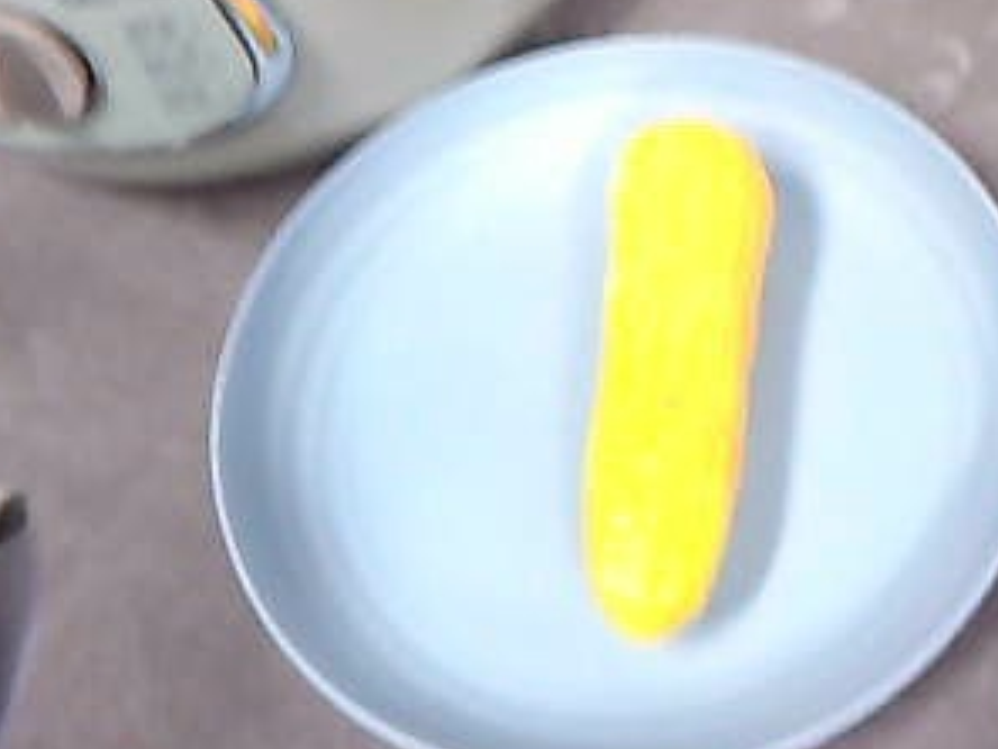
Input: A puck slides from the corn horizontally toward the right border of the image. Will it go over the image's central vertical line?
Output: no
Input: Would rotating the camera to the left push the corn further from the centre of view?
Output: yes
